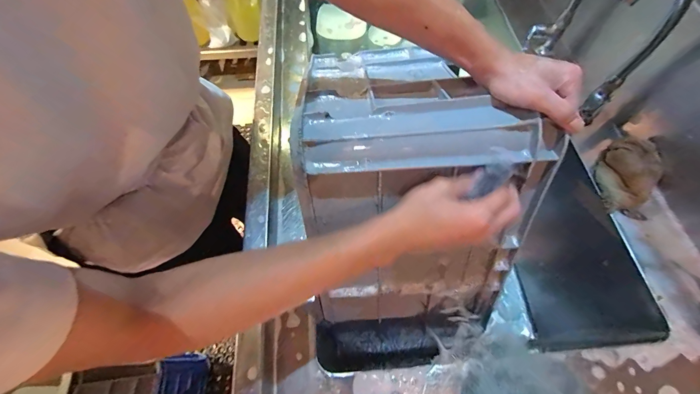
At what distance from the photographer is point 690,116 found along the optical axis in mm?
486

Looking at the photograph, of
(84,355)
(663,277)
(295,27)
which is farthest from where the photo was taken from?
(295,27)

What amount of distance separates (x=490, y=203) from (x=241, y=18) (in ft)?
5.753

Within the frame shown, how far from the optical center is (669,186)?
520 mm

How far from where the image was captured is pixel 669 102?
0.515m

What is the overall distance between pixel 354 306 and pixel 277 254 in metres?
0.302

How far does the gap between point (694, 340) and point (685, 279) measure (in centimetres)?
8.9

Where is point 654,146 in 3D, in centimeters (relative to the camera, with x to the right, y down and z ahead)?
(53.2, -8.8, 52.8)

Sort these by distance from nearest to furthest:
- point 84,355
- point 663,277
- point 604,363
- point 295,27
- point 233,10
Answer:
1. point 84,355
2. point 604,363
3. point 663,277
4. point 295,27
5. point 233,10

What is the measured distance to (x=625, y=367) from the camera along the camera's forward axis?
0.416 meters

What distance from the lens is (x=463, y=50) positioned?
0.325 meters

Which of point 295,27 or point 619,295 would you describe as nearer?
point 619,295

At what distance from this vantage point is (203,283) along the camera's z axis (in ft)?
0.890

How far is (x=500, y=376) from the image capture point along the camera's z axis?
1.342 ft

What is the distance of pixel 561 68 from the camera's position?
0.318m

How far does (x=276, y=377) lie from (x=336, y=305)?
0.590 feet

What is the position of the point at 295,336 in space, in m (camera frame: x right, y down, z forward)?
(-0.079, 0.203, 0.440)

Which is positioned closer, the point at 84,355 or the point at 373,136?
the point at 84,355

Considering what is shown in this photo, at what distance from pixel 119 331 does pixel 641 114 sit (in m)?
0.827

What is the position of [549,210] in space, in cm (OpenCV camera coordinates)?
(42.8, 2.9, 64.6)

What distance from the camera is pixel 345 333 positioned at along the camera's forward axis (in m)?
0.588

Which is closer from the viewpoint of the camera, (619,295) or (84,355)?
(84,355)

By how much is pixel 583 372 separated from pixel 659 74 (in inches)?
20.46
